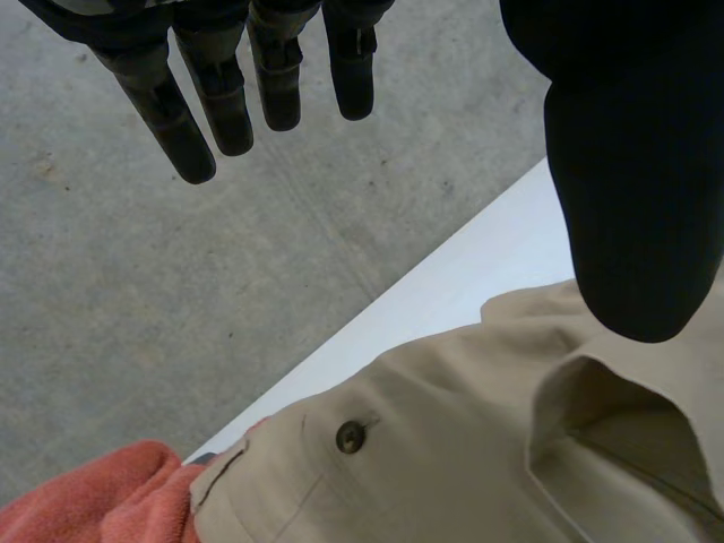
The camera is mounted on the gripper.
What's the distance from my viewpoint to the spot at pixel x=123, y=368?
0.587 m
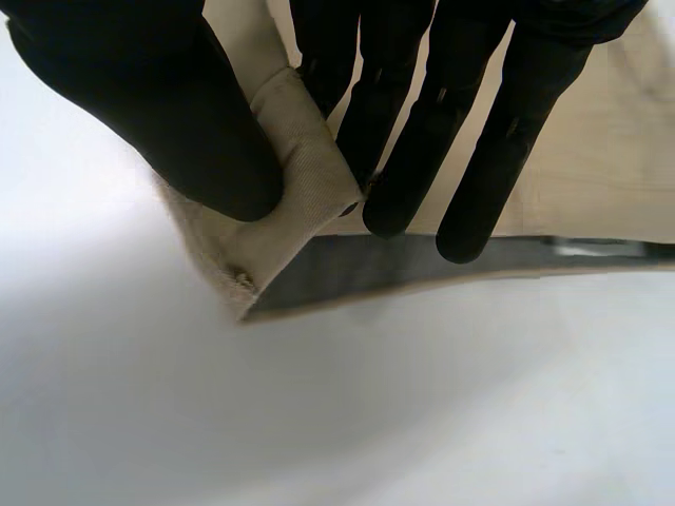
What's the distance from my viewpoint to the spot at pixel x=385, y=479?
0.225 m
